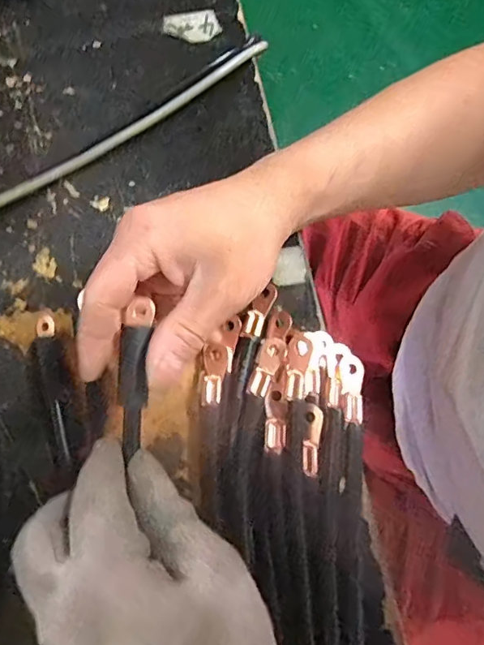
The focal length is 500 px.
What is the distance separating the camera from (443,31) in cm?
139.4

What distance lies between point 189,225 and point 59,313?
12.2 cm

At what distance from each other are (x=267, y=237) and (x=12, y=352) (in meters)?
0.177

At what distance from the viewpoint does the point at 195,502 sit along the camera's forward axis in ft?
0.979

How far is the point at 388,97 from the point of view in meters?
0.306

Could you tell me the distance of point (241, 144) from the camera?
0.327m

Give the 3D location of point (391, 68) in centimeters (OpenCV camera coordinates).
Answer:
(36.5, -62.5, 119.7)

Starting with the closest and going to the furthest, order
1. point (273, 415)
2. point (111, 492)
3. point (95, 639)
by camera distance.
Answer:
point (95, 639)
point (111, 492)
point (273, 415)

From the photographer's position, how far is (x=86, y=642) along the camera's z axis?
186 mm

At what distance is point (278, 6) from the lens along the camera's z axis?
1334 millimetres

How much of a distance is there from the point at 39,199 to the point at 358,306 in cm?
31.2

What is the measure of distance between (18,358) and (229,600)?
7.28 inches

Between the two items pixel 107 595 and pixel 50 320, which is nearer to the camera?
pixel 107 595

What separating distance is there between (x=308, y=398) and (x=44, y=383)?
160mm

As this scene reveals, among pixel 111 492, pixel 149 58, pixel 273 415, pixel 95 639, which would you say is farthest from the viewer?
pixel 149 58

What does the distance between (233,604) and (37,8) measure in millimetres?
387

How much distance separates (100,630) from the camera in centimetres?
18.6

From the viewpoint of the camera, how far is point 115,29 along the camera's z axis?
331 millimetres

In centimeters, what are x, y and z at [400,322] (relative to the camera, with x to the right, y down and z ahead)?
(14.2, -0.3, 47.1)

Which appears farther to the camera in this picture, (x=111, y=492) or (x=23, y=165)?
(x=23, y=165)

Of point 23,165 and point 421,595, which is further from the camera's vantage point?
point 421,595

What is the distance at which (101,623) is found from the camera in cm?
18.7

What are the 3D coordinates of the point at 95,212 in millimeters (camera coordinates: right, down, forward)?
(-98, -73, 317)
